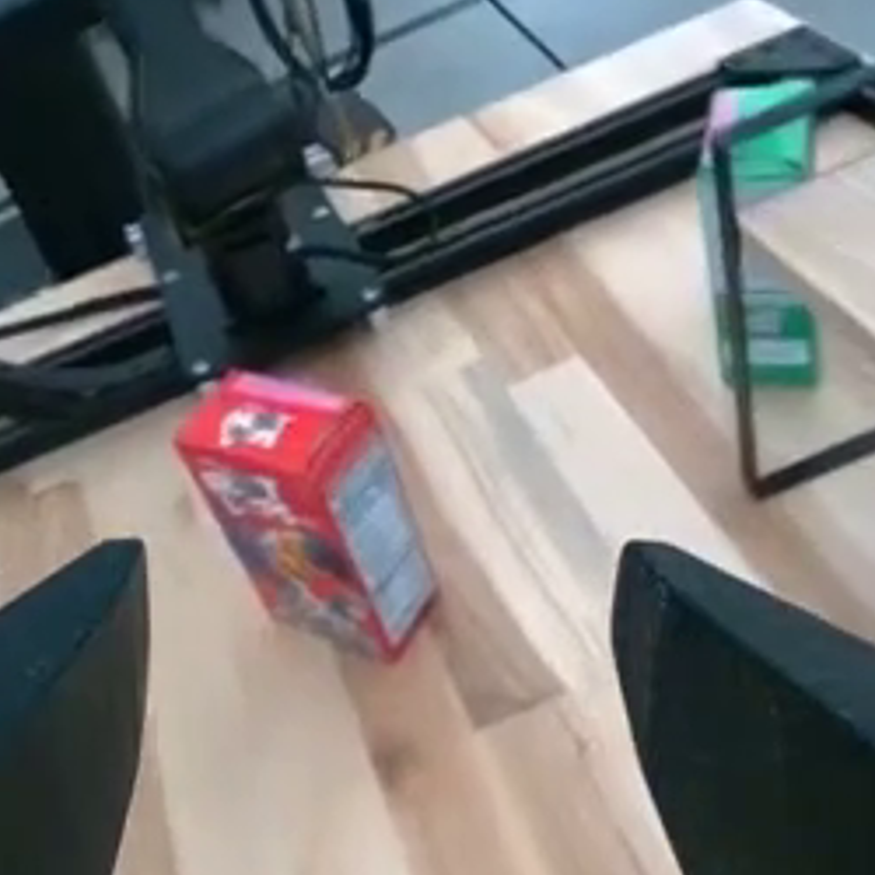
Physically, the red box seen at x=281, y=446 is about 14 cm in length.
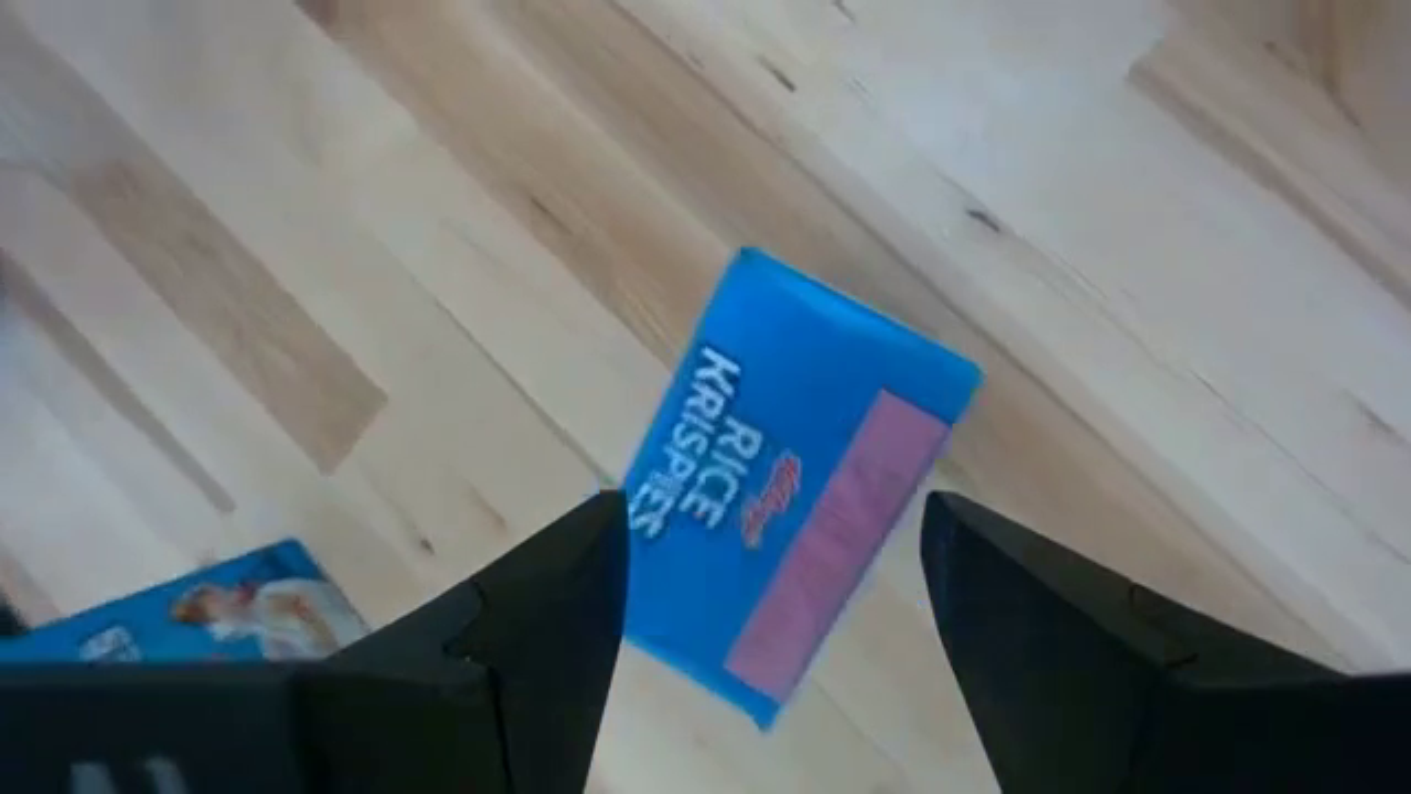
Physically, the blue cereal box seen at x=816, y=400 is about 7 cm in length.
